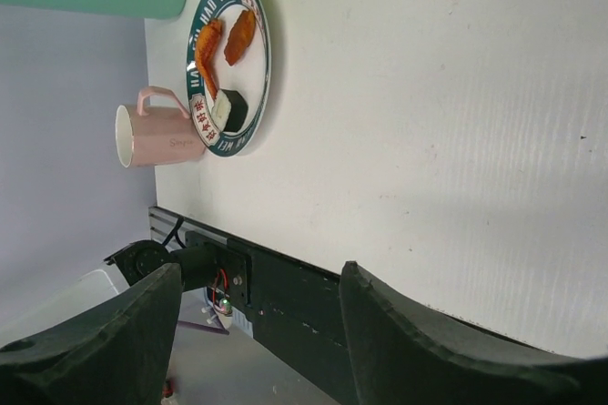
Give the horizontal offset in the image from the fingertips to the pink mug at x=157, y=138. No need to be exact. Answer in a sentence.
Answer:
That's 14 centimetres left.
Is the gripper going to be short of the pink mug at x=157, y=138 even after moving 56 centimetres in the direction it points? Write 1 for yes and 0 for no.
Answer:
0
